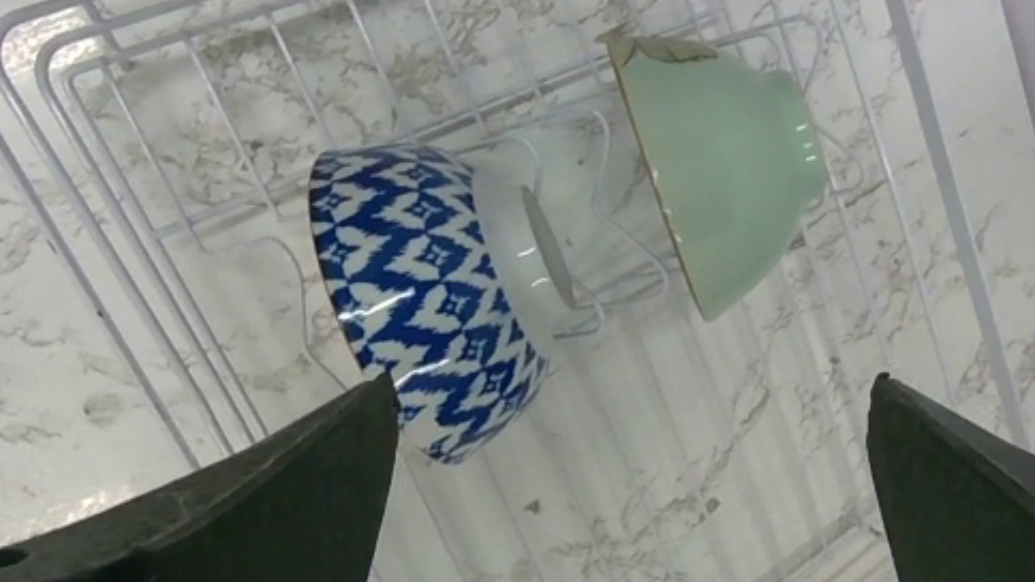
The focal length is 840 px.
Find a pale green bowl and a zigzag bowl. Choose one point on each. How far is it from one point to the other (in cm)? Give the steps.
Pale green bowl: at (730, 178), depth ≈ 29.9 cm
Zigzag bowl: at (433, 307), depth ≈ 24.4 cm
Difference in the image plane ≈ 10.3 cm
Depth difference = 29.9 - 24.4 = 5.5 cm
Straight-line distance = √(difference in the image plane² + depth difference²) = √(10.3² + 5.5²) = 11.7 cm
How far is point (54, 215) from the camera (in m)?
0.307
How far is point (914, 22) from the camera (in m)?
0.493
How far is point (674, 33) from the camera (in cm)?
41.8
